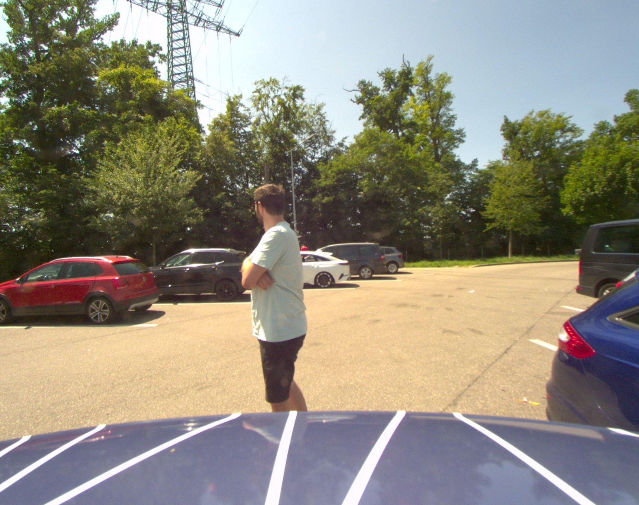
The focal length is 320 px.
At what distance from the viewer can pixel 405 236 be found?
32.5 metres

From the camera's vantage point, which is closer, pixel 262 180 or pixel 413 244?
pixel 262 180

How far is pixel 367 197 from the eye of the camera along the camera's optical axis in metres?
30.2

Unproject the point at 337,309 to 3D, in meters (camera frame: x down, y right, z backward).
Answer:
(1.52, 0.45, -8.60)

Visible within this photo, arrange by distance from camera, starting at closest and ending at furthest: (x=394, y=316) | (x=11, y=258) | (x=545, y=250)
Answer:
1. (x=394, y=316)
2. (x=11, y=258)
3. (x=545, y=250)

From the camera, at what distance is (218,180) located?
24055mm

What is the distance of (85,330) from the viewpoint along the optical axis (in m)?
6.62

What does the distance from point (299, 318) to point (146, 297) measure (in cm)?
662

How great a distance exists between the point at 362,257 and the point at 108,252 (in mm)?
16527

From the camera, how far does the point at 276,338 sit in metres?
1.85

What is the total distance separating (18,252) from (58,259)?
198cm

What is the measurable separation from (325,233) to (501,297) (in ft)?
61.3

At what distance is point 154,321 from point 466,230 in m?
34.6

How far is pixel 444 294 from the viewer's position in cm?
1092

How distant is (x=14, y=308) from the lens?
6513 mm

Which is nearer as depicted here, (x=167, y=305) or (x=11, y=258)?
(x=167, y=305)

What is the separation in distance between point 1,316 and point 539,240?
4483 centimetres

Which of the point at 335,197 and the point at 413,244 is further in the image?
the point at 413,244

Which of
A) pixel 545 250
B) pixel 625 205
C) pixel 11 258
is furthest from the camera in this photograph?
pixel 545 250

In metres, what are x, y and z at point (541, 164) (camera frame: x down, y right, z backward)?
(-9.48, 23.82, -36.53)

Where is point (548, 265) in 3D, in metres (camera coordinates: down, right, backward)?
(0.84, 15.26, -22.72)

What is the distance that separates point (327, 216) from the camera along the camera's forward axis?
27.5 meters

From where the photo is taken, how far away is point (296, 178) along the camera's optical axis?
30.1 meters
